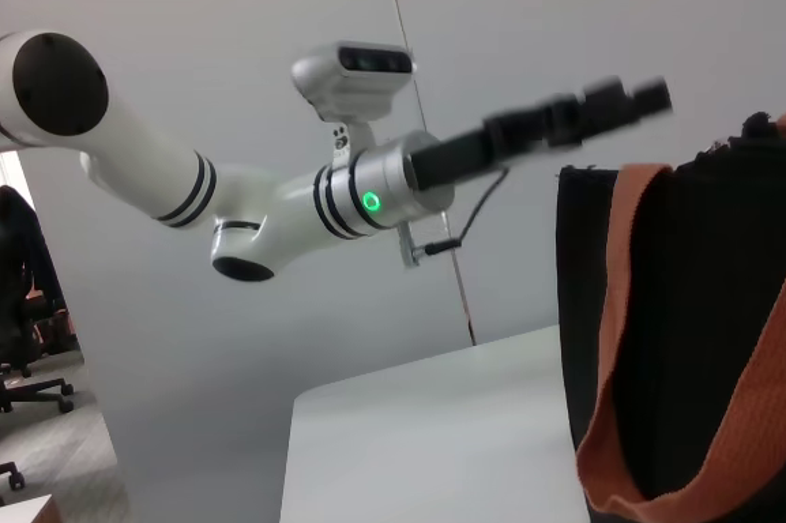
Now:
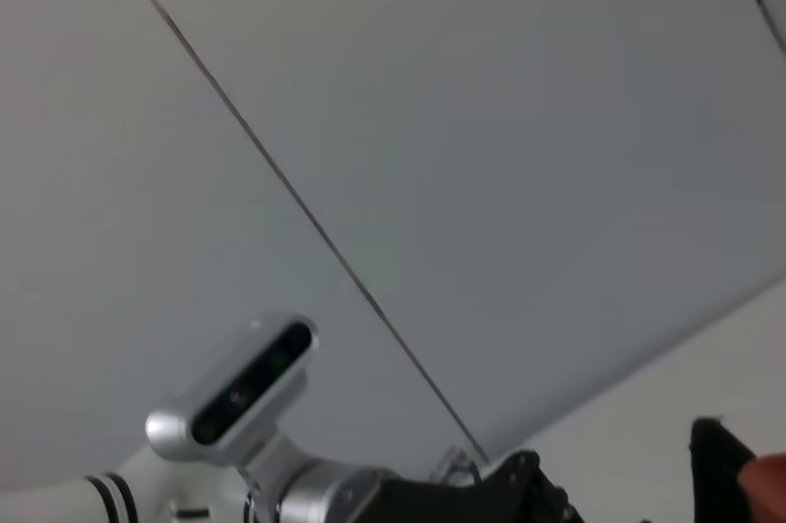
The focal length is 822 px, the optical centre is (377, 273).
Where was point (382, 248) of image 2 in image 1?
[456, 109]
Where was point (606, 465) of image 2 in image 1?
hidden
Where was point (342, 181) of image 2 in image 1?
[446, 40]
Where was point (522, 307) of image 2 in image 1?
[549, 204]
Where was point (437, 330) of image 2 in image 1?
[475, 197]
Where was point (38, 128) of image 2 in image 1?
out of view
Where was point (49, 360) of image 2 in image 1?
[154, 96]
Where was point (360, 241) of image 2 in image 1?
[441, 96]
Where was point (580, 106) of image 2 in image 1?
[653, 55]
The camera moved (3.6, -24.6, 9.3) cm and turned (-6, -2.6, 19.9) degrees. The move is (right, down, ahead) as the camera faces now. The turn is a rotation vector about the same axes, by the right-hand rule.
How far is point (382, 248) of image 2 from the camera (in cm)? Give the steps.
Match in image 1: (456, 109)
Lens distortion: small
With the camera's turn undone = (456, 109) rotated by (6, 2.6, -19.9) degrees = (418, -6)
Disparity in y = -6 - 248 = -254 px
Pixels from centre = -6 - 273 = -279 px
Depth = (focal length * move down - pixels from centre * move ahead) / disparity = (822 * (-24.6) - (-279) * 9.3) / (-254) = (-20221.2 - (-2594.7)) / (-254) = -17626.5 / (-254) = 69.4 cm
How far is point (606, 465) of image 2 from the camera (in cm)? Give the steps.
Match in image 1: hidden, so can't triangulate
Depth by eye ~ 67.6 cm
